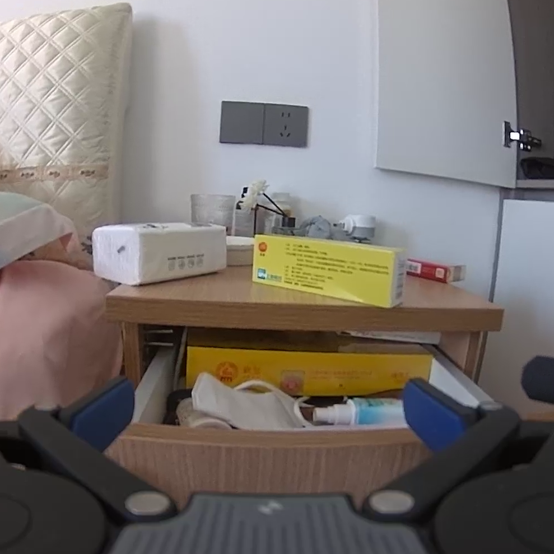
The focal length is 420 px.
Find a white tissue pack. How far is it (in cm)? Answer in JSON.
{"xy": [158, 252], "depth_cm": 40.9}
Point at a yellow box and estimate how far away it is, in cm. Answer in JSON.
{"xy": [310, 368], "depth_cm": 42.0}
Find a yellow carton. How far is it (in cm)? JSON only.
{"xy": [329, 270], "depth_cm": 39.7}
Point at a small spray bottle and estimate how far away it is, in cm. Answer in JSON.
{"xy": [357, 412], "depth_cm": 39.1}
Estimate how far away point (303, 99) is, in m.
0.767
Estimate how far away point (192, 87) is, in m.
0.741
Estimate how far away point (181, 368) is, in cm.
42.9
